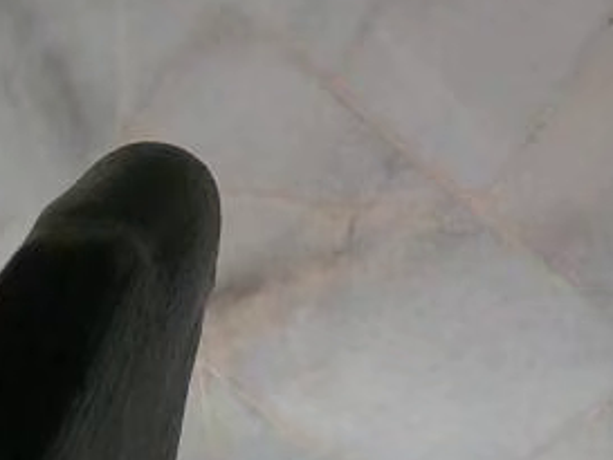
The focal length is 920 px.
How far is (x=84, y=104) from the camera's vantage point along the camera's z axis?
2.369 ft

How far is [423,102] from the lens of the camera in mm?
631

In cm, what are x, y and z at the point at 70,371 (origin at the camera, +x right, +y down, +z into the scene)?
(-1.6, 1.0, 6.9)

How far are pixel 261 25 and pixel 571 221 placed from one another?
10.30 inches

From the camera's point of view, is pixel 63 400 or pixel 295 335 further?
pixel 295 335

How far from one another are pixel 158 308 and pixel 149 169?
0.019 m

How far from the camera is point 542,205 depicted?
61.6 cm

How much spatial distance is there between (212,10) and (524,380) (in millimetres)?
350

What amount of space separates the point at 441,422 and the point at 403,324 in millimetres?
77

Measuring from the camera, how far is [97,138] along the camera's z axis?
0.723 meters

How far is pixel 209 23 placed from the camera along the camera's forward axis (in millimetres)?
675

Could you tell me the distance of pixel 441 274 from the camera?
649 millimetres

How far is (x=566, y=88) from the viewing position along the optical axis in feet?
1.957

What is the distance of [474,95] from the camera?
0.618 metres

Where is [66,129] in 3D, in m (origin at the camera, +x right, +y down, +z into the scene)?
(-0.183, -0.079, 0.732)

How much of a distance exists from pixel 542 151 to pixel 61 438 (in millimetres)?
576

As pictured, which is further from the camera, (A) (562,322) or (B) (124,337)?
(A) (562,322)

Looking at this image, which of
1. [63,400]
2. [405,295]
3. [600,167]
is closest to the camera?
[63,400]

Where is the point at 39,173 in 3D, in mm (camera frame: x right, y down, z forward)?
(-206, -45, 747)

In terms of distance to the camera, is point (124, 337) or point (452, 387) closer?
point (124, 337)

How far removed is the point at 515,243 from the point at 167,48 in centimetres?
29.4

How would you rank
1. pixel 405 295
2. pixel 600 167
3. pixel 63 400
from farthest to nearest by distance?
pixel 405 295 > pixel 600 167 > pixel 63 400

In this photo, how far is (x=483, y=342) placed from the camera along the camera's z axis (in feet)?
2.127
